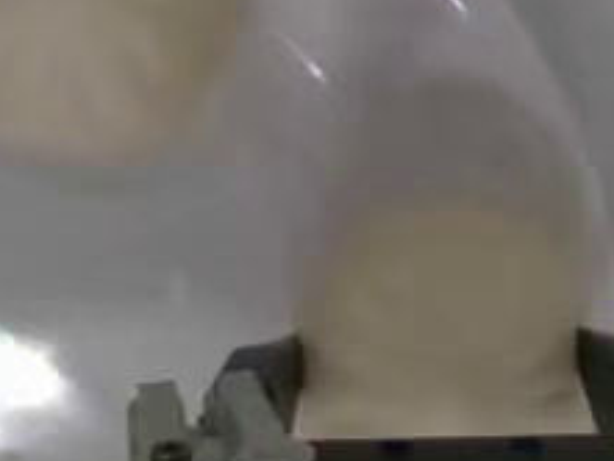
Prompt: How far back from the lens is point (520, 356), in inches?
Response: Approx. 9 inches

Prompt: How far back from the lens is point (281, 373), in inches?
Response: Approx. 9 inches

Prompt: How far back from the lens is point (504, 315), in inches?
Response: Approx. 9 inches

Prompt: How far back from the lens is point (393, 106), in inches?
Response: Approx. 11 inches

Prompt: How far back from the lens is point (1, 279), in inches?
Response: Approx. 11 inches

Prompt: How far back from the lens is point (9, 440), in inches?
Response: Approx. 11 inches

